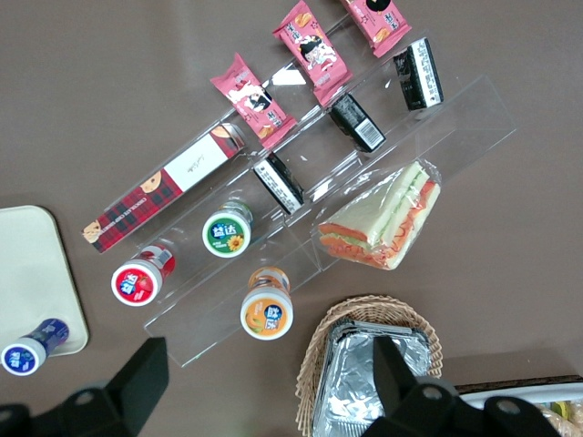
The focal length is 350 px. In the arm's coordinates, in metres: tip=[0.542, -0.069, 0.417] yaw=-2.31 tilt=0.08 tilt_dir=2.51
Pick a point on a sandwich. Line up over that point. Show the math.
Sandwich: pixel (375, 228)
Where the gripper would land: (286, 214)
Offset right in the picture ≈ 0.086 m
Offset up in the picture ≈ 0.007 m (measured in the arm's xy plane; from this camera angle, the point appears below the landing spot)
Picture right, in the arm's axes = (cos(yaw), sin(yaw)) = (cos(-2.31), sin(-2.31)) = (-0.674, -0.739)
Picture up, in the arm's axes = (-sin(yaw), cos(yaw)) = (0.739, -0.674)
Move = offset right × picture right + offset up × picture up = 0.086 × (-0.674, -0.739) + 0.007 × (0.739, -0.674) = (-0.053, -0.068) m
Goal = tip + move = (0.542, -0.069) + (-0.053, -0.068) = (0.489, -0.137) m
Distance to move = √((-0.053)² + (-0.068)²) = 0.086 m
Lined up before moving (within 0.02 m)? 0.086 ≥ 0.02, so no
